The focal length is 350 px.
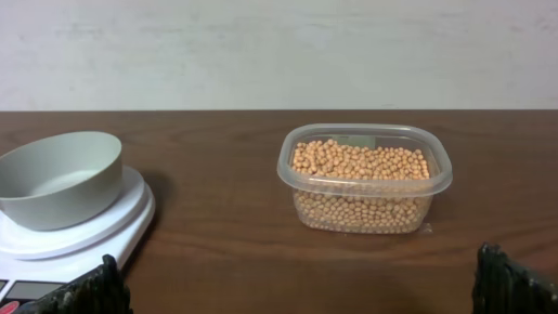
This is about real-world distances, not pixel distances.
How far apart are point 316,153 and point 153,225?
0.626 ft

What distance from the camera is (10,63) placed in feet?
2.10

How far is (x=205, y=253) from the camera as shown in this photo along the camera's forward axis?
0.34m

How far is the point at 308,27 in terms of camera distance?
0.56 meters

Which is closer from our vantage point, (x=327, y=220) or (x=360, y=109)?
(x=327, y=220)

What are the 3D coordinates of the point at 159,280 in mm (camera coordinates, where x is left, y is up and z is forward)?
(106, -111, 313)

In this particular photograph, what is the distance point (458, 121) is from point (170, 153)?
454 mm

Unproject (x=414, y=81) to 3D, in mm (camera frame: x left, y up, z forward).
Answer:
(-230, 128, 590)

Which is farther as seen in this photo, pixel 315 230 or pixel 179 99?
pixel 179 99

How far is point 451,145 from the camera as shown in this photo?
0.49 metres

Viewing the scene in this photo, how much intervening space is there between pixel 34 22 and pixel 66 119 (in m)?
0.17

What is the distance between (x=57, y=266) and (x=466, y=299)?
344mm

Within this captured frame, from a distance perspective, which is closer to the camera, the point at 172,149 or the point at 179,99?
the point at 172,149

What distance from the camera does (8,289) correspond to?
0.29 meters

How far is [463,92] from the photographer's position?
0.59m

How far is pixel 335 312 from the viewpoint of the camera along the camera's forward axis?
27.4cm

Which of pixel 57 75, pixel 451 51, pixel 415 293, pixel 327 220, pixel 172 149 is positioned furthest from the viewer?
pixel 57 75

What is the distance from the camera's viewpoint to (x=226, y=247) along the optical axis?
0.34 metres

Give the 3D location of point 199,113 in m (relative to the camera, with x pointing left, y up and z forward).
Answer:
(0.142, 0.079, 0.639)

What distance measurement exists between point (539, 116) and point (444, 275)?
42.1cm

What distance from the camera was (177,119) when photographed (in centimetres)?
61.5

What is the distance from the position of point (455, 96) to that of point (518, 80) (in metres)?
0.10

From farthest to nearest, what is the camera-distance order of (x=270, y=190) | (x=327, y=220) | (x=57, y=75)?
(x=57, y=75) > (x=270, y=190) > (x=327, y=220)
